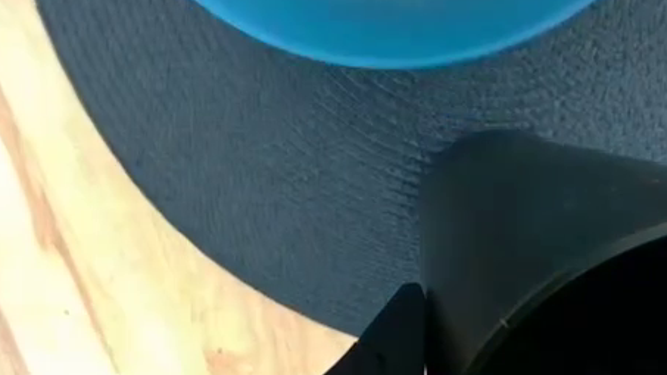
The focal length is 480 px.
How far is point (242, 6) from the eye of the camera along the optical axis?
0.135 meters

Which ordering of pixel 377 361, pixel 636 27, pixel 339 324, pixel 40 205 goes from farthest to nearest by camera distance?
pixel 40 205, pixel 339 324, pixel 636 27, pixel 377 361

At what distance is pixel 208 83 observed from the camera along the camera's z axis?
20.7 centimetres

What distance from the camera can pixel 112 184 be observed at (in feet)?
0.736

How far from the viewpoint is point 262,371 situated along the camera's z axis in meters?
0.228

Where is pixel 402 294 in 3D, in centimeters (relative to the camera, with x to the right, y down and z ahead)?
(1.4, 2.2, 9.3)

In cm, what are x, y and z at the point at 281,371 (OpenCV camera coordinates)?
(-2.4, 8.8, 22.6)

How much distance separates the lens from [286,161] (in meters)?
0.206

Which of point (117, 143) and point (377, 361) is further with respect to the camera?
point (117, 143)

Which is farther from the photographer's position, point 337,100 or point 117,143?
point 117,143

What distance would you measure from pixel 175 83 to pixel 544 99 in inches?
5.95

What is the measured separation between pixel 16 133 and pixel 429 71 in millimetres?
185

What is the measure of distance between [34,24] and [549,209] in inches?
8.93

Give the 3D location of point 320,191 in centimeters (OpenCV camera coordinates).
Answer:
(-0.5, 0.2, 20.5)

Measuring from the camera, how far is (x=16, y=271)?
0.241 m

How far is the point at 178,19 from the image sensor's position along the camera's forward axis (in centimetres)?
20.4

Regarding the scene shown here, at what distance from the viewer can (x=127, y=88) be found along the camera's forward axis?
8.42 inches

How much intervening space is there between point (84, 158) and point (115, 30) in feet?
0.191

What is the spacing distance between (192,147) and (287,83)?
0.167 ft

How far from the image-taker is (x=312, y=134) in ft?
0.663

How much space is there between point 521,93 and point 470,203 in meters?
0.092

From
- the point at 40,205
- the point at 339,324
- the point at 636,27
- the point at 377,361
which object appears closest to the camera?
the point at 377,361

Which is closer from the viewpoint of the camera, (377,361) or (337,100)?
(377,361)
